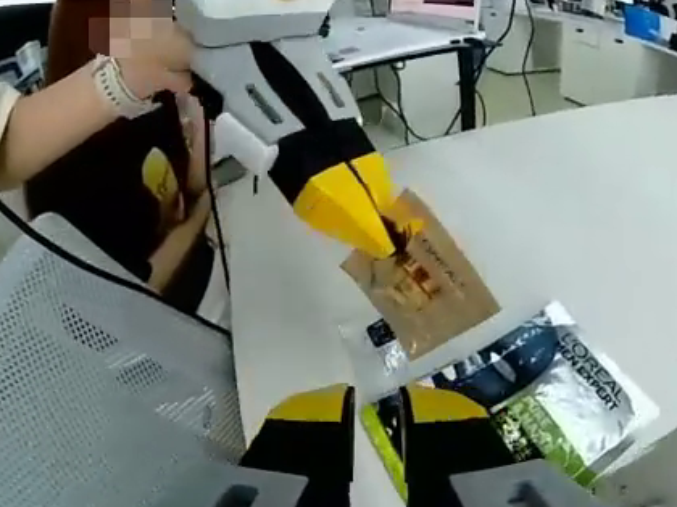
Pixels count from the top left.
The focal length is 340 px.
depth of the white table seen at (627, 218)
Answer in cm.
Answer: 25.0cm
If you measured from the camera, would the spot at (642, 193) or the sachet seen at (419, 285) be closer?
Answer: The sachet seen at (419, 285)
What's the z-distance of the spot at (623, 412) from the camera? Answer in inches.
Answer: 5.3in
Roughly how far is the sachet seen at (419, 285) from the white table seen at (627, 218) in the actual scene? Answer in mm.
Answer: 277mm
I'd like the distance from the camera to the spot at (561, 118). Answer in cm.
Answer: 43.7cm
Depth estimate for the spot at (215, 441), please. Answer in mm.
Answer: 200mm
